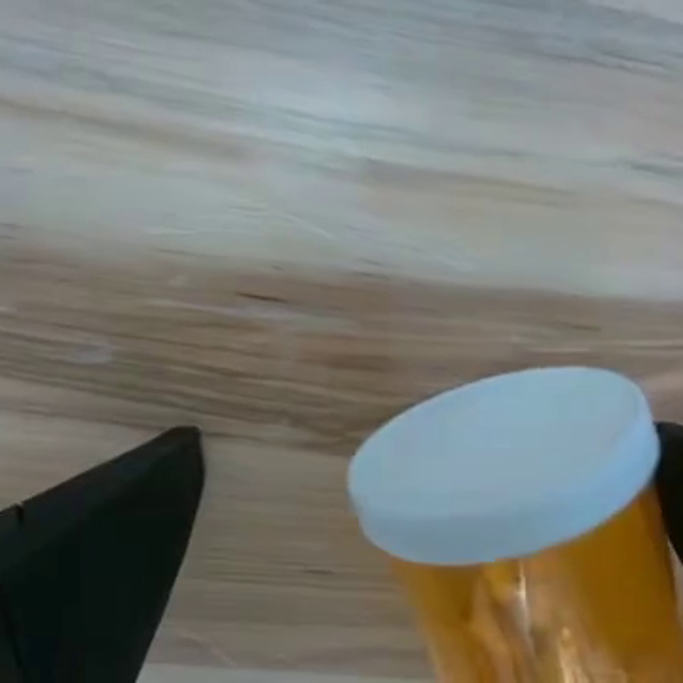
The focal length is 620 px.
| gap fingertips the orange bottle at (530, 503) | 26 mm. |
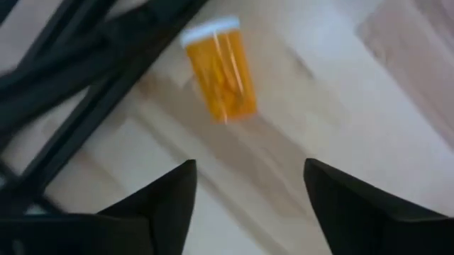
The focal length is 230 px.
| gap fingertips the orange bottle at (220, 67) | 92 mm. |
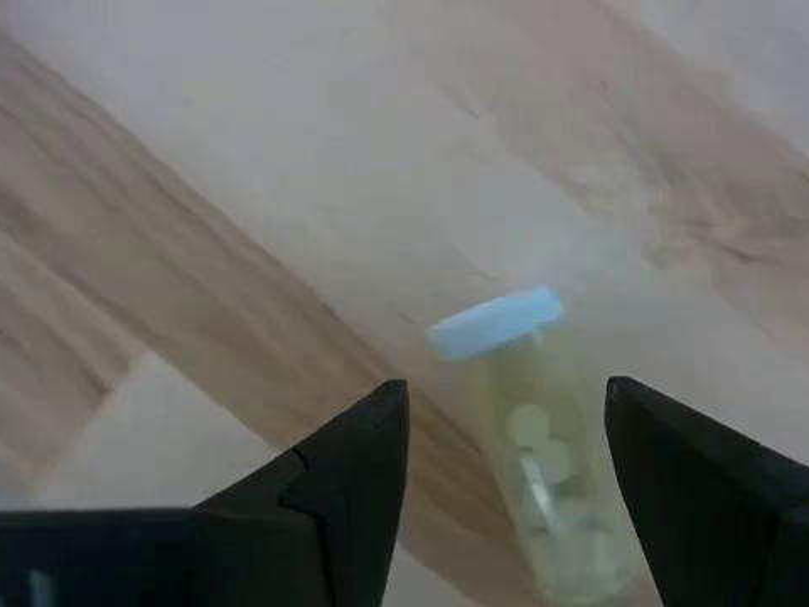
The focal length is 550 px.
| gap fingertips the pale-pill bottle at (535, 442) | 23 mm. |
